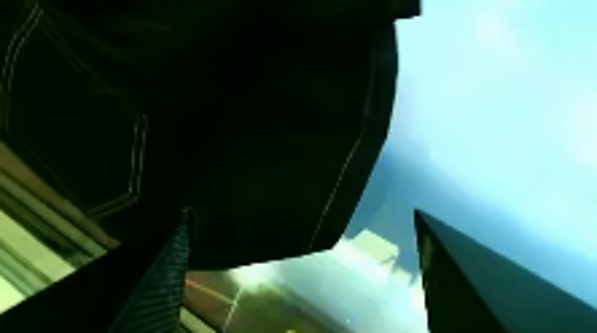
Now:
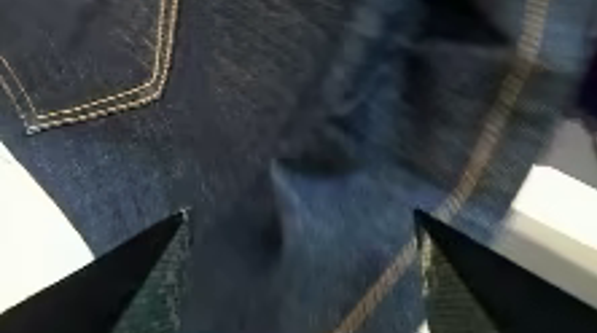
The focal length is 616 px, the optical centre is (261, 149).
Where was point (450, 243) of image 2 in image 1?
on the gripper
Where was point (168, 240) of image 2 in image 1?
on the gripper
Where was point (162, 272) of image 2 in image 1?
on the gripper
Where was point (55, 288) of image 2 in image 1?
on the gripper
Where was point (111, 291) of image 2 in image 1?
on the gripper
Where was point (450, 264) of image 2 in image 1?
on the gripper
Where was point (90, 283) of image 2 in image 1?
on the gripper
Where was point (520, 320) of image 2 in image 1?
on the gripper
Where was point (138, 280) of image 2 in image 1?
on the gripper
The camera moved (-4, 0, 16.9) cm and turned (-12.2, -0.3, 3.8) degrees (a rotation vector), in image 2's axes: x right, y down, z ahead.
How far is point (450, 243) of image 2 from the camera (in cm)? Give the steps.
Match in image 1: it moves with the camera, so can't triangulate
Depth by eye ≈ 15.0 cm
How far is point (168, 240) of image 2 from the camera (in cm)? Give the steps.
Match in image 1: it moves with the camera, so can't triangulate
Depth by eye ≈ 15.1 cm
